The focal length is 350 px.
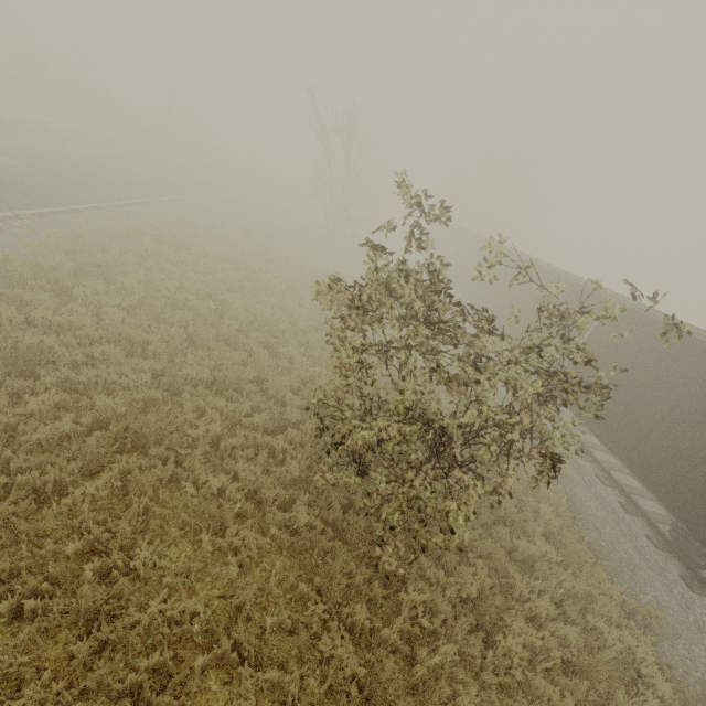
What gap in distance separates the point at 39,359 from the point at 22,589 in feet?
14.2

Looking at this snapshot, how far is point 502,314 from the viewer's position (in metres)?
18.1

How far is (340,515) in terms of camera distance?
6.52m

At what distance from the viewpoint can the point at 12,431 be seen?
5.81 meters

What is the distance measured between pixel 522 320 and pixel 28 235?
19.1 metres

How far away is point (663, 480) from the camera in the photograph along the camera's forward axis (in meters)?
8.73

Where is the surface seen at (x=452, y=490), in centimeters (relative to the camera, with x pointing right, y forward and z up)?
(149, 528, -205)

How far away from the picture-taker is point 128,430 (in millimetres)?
6184

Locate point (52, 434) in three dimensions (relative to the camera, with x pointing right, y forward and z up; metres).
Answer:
(-4.85, 5.70, -1.31)

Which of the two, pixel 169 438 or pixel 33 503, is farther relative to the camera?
pixel 169 438

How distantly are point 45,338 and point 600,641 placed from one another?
460 inches

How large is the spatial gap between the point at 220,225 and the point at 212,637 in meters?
20.6

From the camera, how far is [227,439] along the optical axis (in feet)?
23.4

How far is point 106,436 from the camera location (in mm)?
5867

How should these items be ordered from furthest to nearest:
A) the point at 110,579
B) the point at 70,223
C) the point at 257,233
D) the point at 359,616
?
the point at 257,233 → the point at 70,223 → the point at 359,616 → the point at 110,579

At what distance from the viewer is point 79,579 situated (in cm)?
437

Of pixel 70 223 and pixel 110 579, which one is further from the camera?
pixel 70 223

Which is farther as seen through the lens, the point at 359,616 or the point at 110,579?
the point at 359,616

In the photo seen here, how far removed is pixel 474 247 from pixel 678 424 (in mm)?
17681

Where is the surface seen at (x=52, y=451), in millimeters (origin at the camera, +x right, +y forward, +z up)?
(-4564, 5359, -1499)

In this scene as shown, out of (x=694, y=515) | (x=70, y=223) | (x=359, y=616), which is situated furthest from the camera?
(x=70, y=223)
